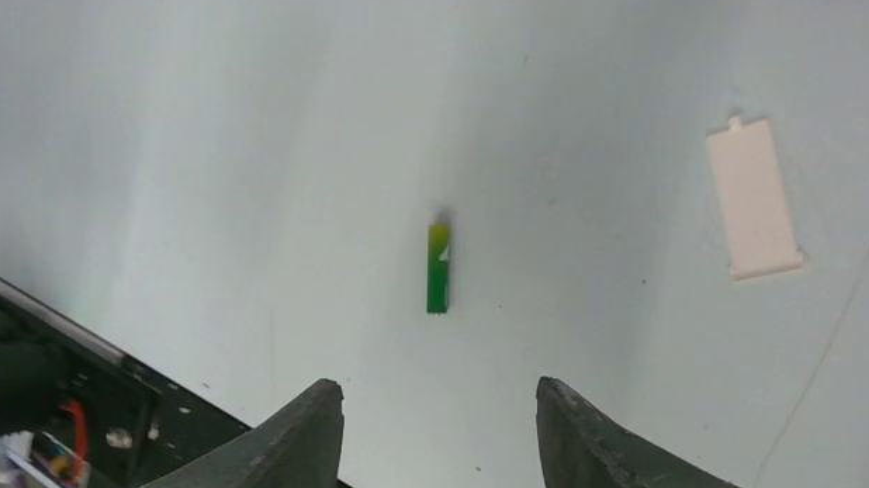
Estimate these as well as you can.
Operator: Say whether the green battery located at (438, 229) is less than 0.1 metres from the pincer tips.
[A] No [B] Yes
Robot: A
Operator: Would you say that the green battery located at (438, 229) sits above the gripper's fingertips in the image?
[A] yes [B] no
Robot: A
